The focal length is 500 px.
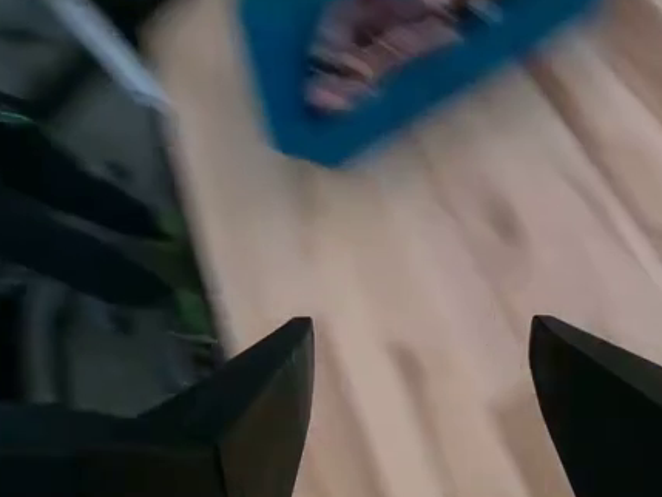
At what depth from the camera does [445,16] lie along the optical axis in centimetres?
35.4

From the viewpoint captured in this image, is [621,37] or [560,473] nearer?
[560,473]

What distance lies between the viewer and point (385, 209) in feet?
1.258

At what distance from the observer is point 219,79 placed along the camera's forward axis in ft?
1.745

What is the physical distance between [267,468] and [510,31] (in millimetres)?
319

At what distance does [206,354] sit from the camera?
412 millimetres

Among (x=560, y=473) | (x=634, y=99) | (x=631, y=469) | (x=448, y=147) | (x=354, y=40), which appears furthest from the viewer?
(x=354, y=40)

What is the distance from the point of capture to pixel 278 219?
0.441 m

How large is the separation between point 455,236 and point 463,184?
0.039m

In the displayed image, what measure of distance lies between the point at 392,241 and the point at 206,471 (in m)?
0.324

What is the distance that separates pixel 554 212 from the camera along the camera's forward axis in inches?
12.22

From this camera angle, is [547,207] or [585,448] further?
[547,207]

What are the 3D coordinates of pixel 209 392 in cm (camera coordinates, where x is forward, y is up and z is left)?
(7.2, -2.0, 1.7)

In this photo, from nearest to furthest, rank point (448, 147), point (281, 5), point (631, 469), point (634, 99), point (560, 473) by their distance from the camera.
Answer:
point (631, 469)
point (560, 473)
point (634, 99)
point (448, 147)
point (281, 5)

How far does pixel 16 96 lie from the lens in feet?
2.415

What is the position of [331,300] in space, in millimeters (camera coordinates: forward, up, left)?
(391, -40, -1)

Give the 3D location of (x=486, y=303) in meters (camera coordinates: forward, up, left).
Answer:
(0.322, -0.036, -0.103)

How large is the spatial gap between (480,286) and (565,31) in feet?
0.612

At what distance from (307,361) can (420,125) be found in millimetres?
317

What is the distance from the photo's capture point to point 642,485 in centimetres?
6.4

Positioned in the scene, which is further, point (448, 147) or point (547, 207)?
point (448, 147)

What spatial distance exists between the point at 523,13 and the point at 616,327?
0.200 metres

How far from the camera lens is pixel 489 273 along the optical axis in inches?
12.81
